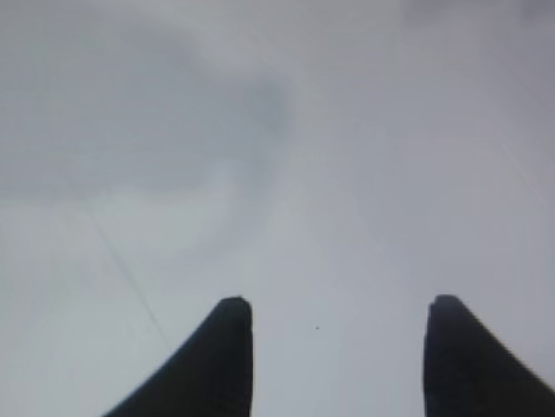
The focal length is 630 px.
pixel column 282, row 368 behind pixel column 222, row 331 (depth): 0.158 metres
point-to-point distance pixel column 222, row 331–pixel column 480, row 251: 0.168 metres
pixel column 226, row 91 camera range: 0.237 metres
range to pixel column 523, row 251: 0.247 metres
